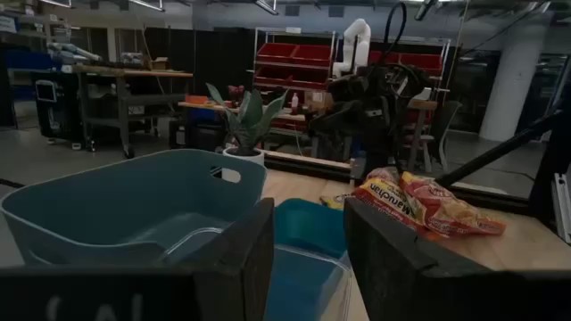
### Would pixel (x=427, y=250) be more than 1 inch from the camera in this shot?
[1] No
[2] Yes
[2] Yes

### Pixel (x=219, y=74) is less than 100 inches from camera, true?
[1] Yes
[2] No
[2] No

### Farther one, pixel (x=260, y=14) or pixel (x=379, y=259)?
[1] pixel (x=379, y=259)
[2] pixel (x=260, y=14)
[2] pixel (x=260, y=14)

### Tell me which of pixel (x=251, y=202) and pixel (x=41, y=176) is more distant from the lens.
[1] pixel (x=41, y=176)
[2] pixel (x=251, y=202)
[1] pixel (x=41, y=176)

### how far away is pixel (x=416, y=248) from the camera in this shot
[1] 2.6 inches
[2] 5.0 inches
[1] 2.6 inches

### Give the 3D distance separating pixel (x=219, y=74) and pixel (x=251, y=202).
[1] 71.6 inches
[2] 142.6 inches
[2] 142.6 inches

